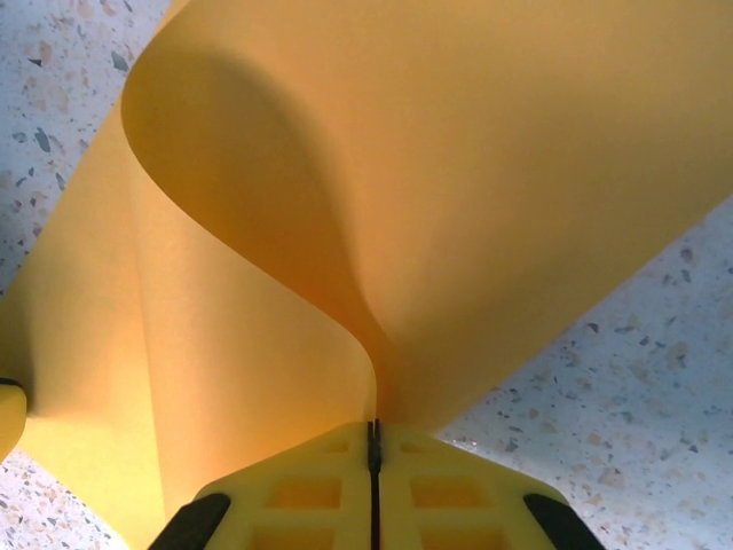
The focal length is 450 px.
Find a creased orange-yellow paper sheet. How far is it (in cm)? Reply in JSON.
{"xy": [326, 203], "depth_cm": 9.0}
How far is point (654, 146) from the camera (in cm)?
7.6
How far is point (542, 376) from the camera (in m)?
0.091
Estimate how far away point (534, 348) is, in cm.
9.0
